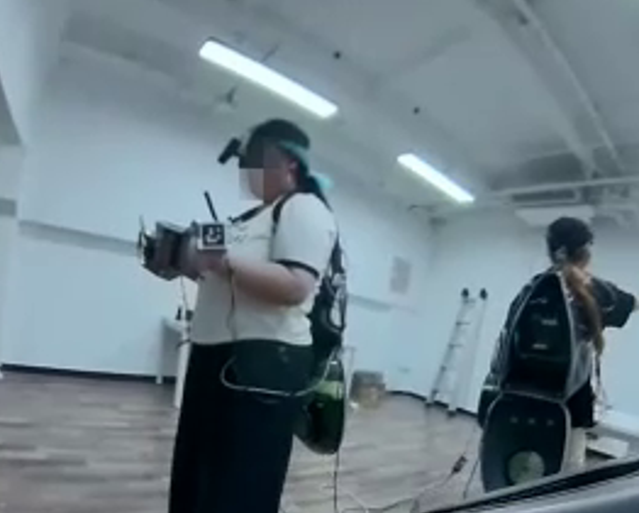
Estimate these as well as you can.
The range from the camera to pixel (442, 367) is 525 centimeters.
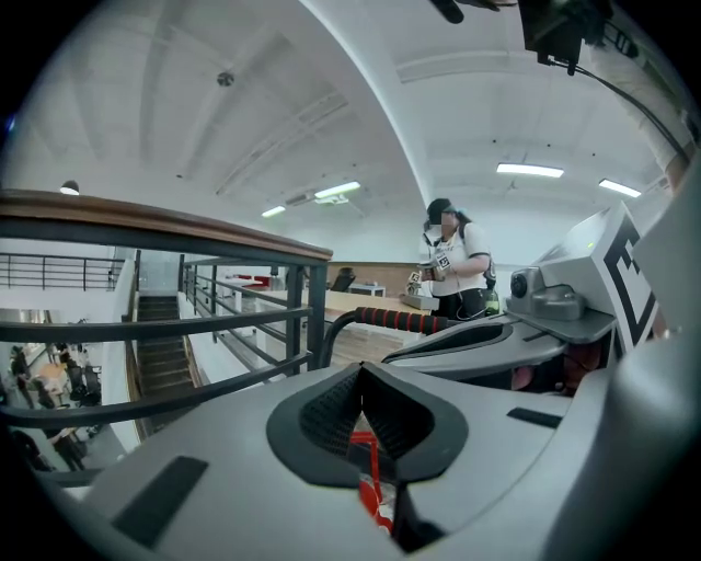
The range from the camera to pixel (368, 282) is 489 centimeters.
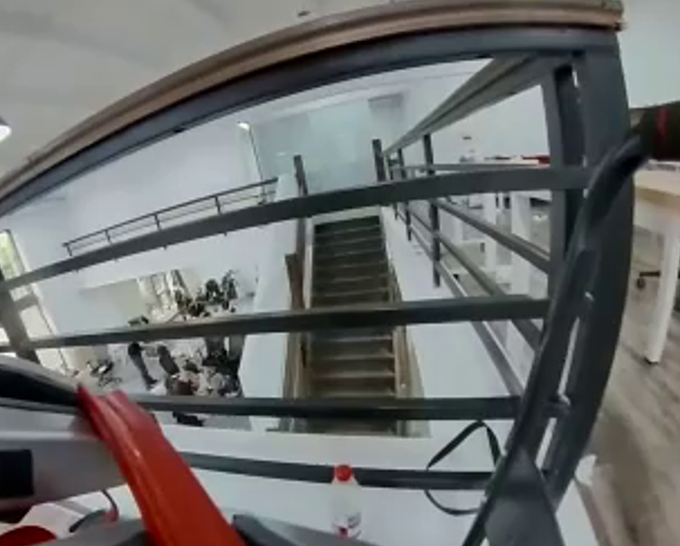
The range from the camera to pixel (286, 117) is 684 centimeters.
